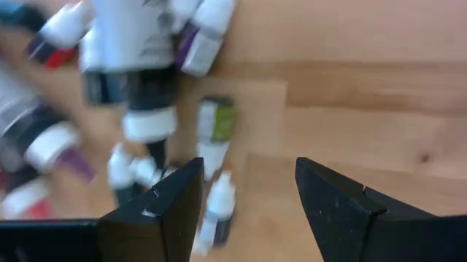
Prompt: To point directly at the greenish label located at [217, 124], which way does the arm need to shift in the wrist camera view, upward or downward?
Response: up

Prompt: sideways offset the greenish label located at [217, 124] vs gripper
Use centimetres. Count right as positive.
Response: -1.9

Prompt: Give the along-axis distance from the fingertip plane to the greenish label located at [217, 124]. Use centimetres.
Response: 2.9

